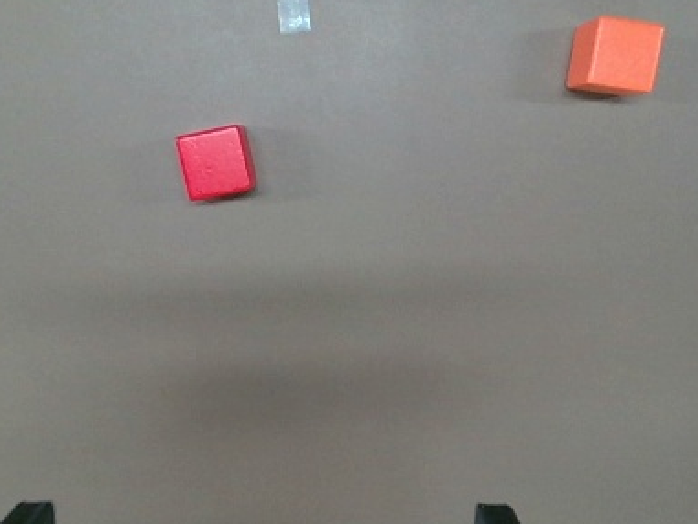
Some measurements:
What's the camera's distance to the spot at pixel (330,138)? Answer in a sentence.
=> It's about 569mm away.
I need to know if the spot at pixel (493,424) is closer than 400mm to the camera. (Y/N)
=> N
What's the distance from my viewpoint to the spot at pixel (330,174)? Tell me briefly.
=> Roughly 574mm from the viewpoint.
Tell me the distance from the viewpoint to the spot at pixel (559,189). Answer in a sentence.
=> It's 587mm away.
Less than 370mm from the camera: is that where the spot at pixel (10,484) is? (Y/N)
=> N
